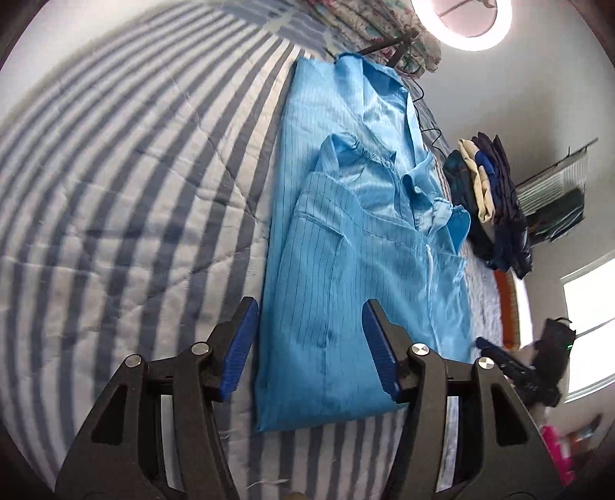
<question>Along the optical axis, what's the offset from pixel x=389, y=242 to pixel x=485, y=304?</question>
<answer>about 20.5 centimetres</answer>
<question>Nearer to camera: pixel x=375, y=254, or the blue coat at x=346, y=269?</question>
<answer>the blue coat at x=346, y=269</answer>
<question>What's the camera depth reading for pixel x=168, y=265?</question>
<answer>about 10.9 centimetres</answer>
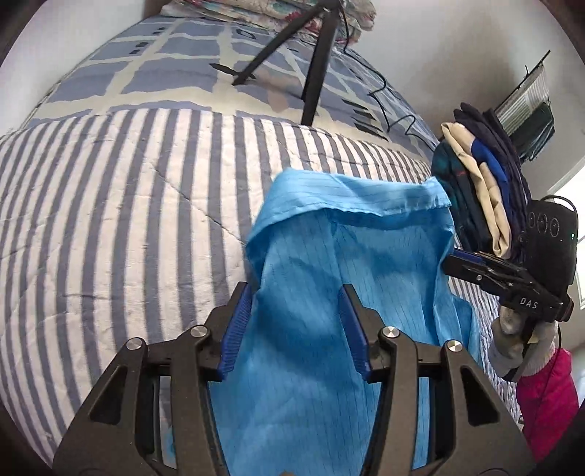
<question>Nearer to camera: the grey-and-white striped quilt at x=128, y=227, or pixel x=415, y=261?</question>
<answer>the grey-and-white striped quilt at x=128, y=227</answer>
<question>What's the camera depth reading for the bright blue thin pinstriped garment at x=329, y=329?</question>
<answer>about 11.6 centimetres</answer>
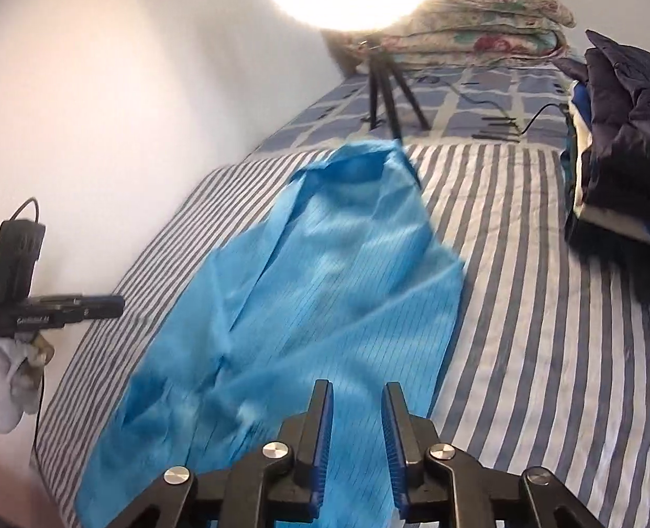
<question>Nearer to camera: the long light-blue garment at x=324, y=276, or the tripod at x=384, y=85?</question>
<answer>the long light-blue garment</answer>
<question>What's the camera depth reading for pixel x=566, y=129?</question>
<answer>about 41.4 centimetres</answer>
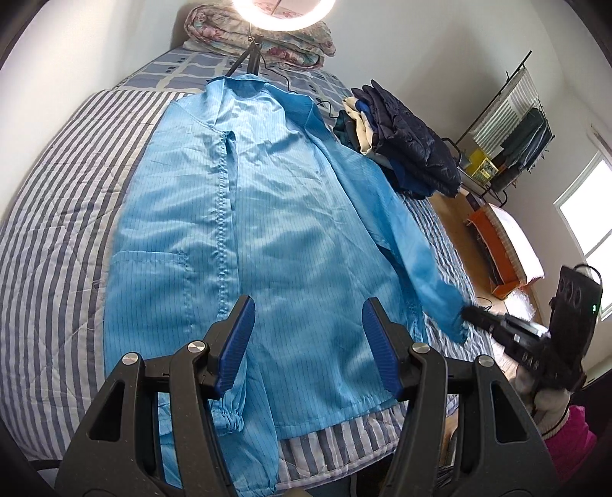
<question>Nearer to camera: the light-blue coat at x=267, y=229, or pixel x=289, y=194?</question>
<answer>the light-blue coat at x=267, y=229</answer>
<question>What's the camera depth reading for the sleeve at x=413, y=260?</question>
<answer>about 31.7 centimetres</answer>
